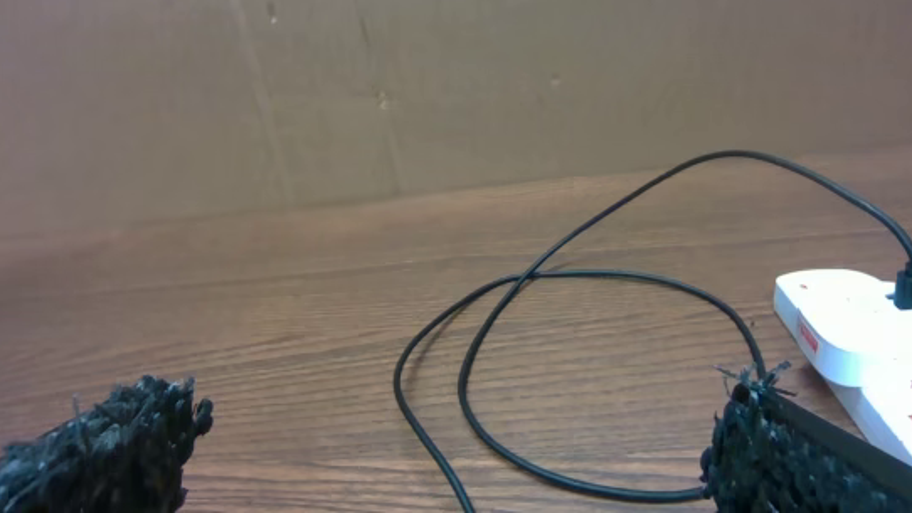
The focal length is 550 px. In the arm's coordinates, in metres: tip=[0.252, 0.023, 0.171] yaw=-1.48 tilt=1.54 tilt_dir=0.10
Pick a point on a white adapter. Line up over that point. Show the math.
White adapter: pixel (887, 352)
Where the gripper would land: below the image
Gap right in the image ~ 0.186 m
Gap up in the image ~ 0.136 m
Image right, in the arm's axes = (cos(yaw), sin(yaw)) = (cos(-1.48), sin(-1.48)) = (0.091, -0.996)
Image up, in the arm's axes = (-sin(yaw), cos(yaw)) = (0.996, 0.091)
Move = gap right * image right + gap up * image up = 0.186 * (0.091, -0.996) + 0.136 * (0.996, 0.091) = (0.152, -0.173) m
New position = tip + move = (0.252, 0.023) + (0.152, -0.173) = (0.404, -0.150) m
Length of the move = sqrt(0.152**2 + (-0.173)**2) = 0.230 m
Lined up to begin with (within 0.02 m)? 0.230 >= 0.02, so no
